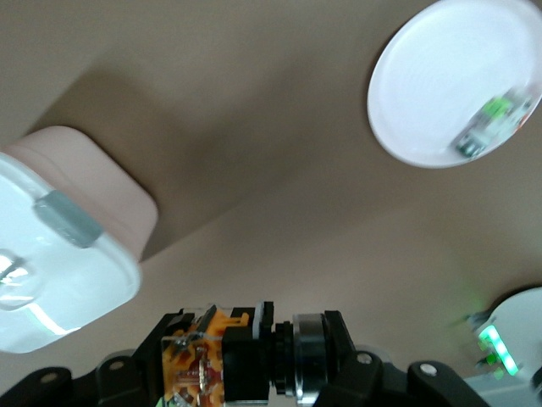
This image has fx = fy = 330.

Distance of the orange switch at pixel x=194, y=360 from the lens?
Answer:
0.124 m
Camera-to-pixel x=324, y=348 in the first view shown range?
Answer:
0.125 m
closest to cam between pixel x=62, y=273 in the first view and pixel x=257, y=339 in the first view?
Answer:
Pixel x=257, y=339 in the first view
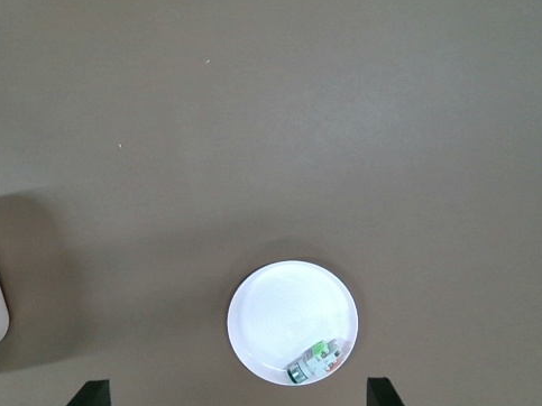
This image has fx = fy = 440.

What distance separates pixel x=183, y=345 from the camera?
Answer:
0.630 m
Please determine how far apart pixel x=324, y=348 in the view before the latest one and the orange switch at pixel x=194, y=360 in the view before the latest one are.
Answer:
0.050 m
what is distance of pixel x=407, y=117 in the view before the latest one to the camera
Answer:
0.391 m
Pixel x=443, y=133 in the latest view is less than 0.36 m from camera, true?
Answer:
No
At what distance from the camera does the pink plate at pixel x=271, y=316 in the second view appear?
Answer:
0.619 m
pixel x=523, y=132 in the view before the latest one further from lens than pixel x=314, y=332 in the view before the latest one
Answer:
Yes
